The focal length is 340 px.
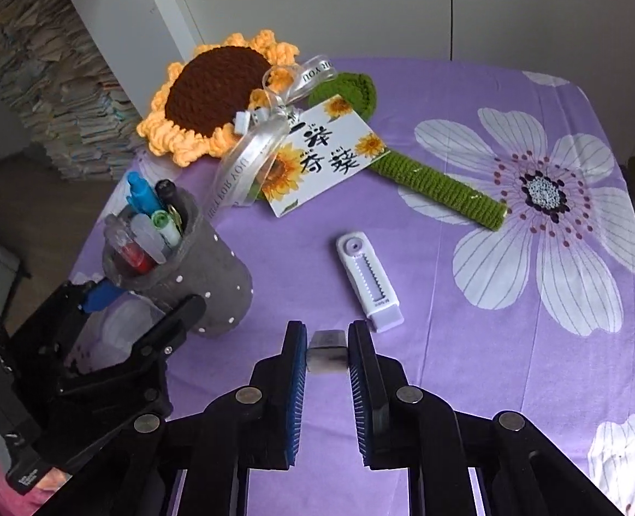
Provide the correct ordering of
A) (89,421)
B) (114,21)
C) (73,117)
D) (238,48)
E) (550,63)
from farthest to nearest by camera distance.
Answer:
1. (73,117)
2. (114,21)
3. (550,63)
4. (238,48)
5. (89,421)

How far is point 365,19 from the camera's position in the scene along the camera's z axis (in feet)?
1.682

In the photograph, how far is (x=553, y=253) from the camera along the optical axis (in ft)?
0.736

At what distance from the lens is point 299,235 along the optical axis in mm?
282

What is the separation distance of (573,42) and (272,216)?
2.143 feet

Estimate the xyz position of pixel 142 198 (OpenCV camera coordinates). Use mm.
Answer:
(-84, -28, 144)

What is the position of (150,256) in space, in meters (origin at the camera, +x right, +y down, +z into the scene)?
(-0.088, 0.000, 0.162)

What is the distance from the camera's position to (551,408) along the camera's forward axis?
17.2cm

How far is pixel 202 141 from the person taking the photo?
0.324m

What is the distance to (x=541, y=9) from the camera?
14.70 inches

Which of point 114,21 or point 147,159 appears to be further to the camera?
point 114,21

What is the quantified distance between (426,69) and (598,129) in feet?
0.756

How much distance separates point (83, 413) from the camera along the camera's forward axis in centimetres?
13.0

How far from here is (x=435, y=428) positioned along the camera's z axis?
2.54 inches

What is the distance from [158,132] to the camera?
0.329 meters

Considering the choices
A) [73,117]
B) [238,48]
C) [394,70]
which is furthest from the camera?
[73,117]

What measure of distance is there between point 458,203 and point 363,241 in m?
0.083

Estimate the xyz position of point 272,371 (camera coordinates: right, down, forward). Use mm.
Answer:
(-14, 34, 98)

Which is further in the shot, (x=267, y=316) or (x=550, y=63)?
(x=550, y=63)

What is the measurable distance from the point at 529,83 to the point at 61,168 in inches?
72.86

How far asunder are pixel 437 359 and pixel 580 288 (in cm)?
13.3

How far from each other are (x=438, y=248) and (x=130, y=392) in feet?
0.760
